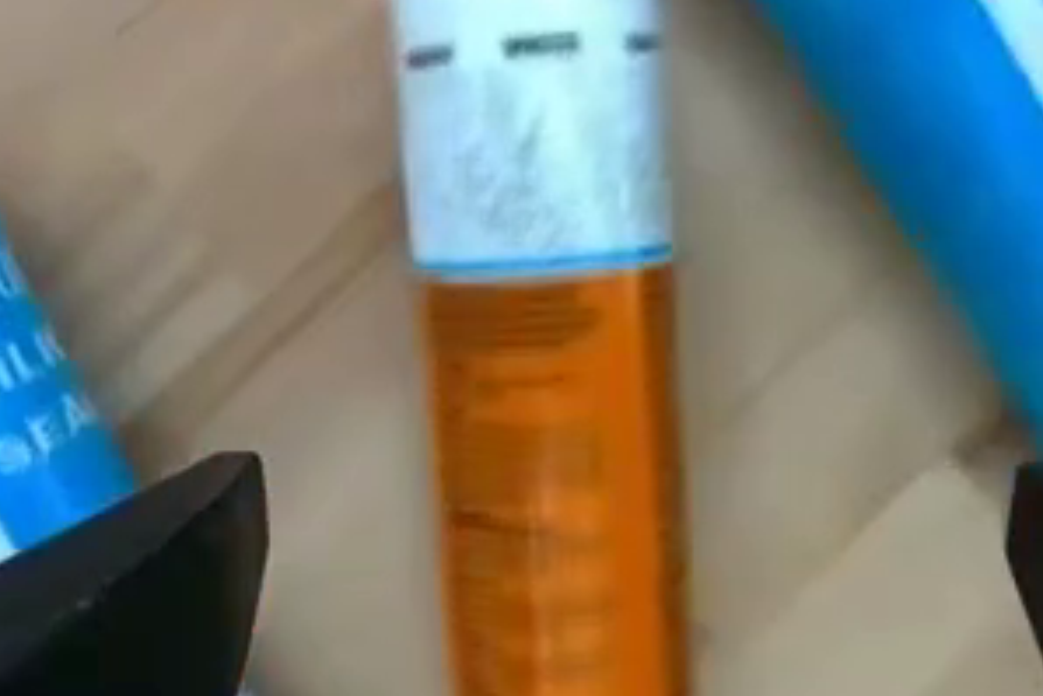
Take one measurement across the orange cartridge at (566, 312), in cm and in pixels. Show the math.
True size ~ 4.6 cm
Endpoints: (425, 319), (673, 307)
Size in the image = sqrt((673 - 425)**2 + (319 - 307)**2) = 248 px
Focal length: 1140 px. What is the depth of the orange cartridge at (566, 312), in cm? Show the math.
Distance = focal length * true size / size in the image = 1140 * 4.6 / 248 = 21.1 cm
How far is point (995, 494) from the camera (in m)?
0.279
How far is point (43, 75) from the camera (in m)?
0.220
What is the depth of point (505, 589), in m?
0.213
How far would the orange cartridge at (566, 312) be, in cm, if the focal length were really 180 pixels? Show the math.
Distance = focal length * true size / size in the image = 180 * 4.6 / 248 = 3.3 cm
